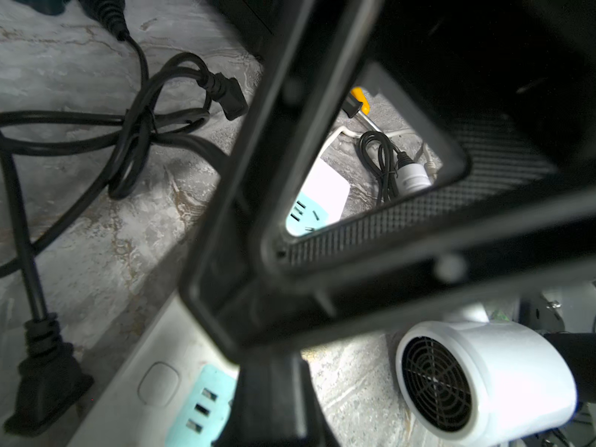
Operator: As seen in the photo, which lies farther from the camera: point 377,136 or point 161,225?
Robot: point 377,136
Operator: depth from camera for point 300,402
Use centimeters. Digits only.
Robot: 6.3
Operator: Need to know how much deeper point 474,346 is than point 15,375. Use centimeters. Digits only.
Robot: 7.4
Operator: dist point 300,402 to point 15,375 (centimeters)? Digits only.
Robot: 14.5
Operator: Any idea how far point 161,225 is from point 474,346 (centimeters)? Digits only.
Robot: 22.8
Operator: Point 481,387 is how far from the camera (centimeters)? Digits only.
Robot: 17.2
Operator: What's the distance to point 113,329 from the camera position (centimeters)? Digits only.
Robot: 13.5
